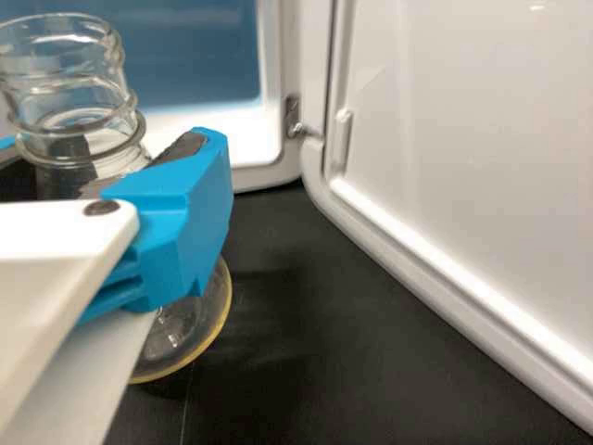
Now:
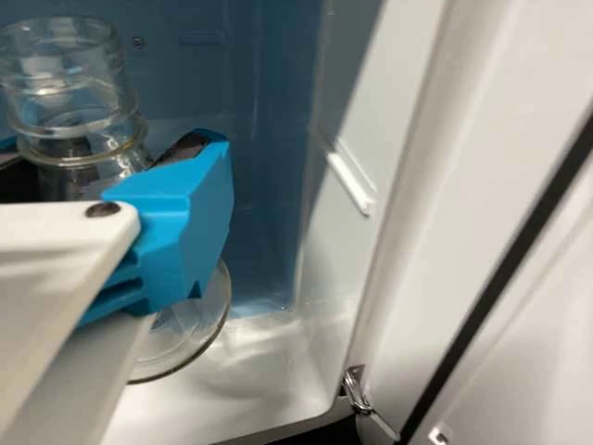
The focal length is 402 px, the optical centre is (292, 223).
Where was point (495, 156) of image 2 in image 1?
out of view
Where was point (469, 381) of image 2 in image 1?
[352, 23]
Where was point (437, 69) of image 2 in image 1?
out of view
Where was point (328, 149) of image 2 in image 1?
out of view
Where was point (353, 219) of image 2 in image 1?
out of view
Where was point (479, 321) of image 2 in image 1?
out of view
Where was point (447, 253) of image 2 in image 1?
out of view
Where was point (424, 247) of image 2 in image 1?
out of view
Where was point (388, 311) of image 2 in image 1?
out of view
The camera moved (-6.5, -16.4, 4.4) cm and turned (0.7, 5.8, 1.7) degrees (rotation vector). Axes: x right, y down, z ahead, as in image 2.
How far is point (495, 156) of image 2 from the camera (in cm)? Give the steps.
Same point in image 1: out of view, so can't triangulate
Estimated depth ~ 11.8 cm
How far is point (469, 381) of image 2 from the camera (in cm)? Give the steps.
Same point in image 1: (352, 23)
Lens distortion: small
Without the rotation = (352, 23) rotated by (-0.7, -5.8, -1.7) degrees = (305, 30)
Shift in y = 30 - 381 = -351 px
Pixels from centre = 30 - 223 = -193 px
Depth = (focal length * move down - pixels from centre * move ahead) / shift = (402 * (-16.4) - (-193) * 4.4) / (-351) = (-6592.8 - (-849.2)) / (-351) = -5743.6 / (-351) = 16.4 cm
